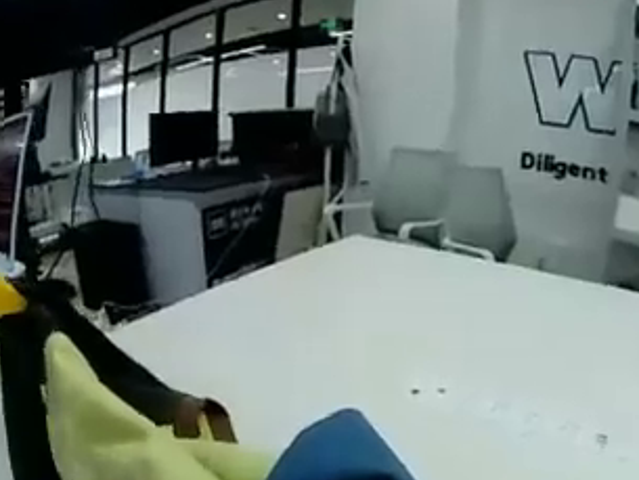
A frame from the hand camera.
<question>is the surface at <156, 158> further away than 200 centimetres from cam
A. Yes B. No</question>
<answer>A.</answer>
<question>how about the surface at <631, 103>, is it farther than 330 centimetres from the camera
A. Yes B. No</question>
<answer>B.</answer>
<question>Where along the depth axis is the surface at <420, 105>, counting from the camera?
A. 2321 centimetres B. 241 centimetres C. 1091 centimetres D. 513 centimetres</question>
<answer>B.</answer>
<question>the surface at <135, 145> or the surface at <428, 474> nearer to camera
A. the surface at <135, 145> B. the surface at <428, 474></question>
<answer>B.</answer>
